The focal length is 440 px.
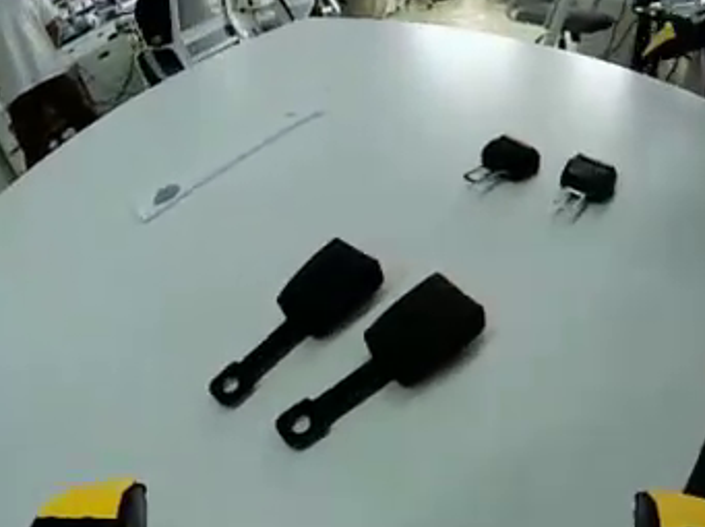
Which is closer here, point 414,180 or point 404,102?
point 414,180

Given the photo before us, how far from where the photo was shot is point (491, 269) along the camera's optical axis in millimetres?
339

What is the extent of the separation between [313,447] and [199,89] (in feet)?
2.630

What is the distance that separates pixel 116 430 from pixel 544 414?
0.318 meters

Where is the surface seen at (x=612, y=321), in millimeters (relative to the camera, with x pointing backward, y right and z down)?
(-280, 192, 41)

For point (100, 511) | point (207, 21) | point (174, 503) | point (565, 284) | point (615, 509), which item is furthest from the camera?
point (207, 21)

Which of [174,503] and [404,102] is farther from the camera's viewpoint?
[404,102]

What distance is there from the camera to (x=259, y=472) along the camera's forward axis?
256 mm

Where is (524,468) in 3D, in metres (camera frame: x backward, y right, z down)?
(-0.225, 0.101, 0.121)

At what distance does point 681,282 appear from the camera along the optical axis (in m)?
0.289

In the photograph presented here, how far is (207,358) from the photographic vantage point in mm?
330

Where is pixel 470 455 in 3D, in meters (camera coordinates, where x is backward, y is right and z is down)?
(-0.239, 0.070, 0.116)

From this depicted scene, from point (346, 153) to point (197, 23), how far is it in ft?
8.383

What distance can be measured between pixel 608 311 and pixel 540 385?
0.285 ft

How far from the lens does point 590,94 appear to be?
1.765 feet

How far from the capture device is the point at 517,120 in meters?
0.503

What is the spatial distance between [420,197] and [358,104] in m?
0.255

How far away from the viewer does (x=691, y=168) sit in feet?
1.269

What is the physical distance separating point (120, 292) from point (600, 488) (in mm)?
452

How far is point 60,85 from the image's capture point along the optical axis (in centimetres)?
235.1

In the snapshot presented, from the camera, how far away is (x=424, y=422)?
0.856 feet

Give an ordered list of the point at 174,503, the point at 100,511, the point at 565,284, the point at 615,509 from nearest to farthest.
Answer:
the point at 100,511
the point at 615,509
the point at 174,503
the point at 565,284

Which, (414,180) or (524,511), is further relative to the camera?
(414,180)
